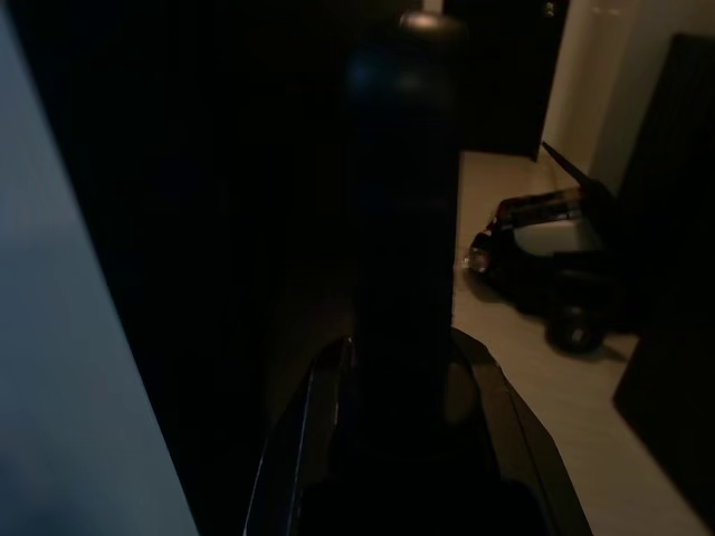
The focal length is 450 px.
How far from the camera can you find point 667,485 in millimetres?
864

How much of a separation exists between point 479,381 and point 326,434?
0.090ft

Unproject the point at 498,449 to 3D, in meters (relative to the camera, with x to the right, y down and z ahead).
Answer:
(0.021, 0.028, 0.068)

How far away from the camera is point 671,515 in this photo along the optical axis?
32.60 inches

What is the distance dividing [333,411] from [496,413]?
26 millimetres

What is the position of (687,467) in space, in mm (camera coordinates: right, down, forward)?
(614, 381, 836)

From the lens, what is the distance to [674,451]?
85.7 cm

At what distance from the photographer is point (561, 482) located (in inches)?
2.60

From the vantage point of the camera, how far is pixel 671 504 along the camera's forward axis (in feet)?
2.76

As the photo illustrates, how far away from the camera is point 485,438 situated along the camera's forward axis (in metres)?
0.07

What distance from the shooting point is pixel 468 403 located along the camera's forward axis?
2.78 inches

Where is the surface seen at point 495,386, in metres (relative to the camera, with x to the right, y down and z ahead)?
(0.024, 0.021, 0.077)

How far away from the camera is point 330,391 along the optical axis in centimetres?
7.7

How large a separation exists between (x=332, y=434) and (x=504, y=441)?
0.03m

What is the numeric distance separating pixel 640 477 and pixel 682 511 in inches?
2.99

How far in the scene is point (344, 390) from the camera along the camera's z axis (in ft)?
0.25
